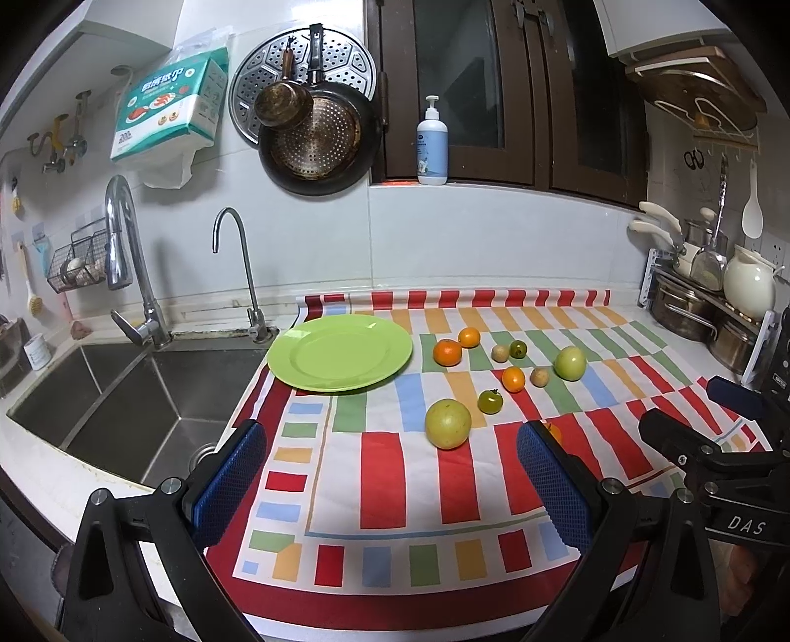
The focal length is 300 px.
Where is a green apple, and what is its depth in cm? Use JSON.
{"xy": [572, 362], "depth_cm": 37.2}
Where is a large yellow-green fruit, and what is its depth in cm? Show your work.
Position in the image: (448, 420)
Edge pixels: (424, 424), (470, 424)
Apparent size = 470 - 424 = 46 px
Actual size: about 4.6 cm
Depth = focal length * actual size / apparent size = 300 * 4.6 / 46 = 30.0 cm
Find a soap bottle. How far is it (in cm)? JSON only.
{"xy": [432, 132], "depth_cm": 47.6}
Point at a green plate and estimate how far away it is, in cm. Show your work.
Position in the image: (338, 353)
Edge pixels: (268, 362), (411, 343)
Apparent size = sqrt((411 - 268)^2 + (362 - 343)^2) = 144 px
Actual size: about 21.8 cm
Depth = focal length * actual size / apparent size = 300 * 21.8 / 144 = 45.4 cm
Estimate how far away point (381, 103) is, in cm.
48.2
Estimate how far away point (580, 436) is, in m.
0.289
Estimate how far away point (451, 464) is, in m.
0.279
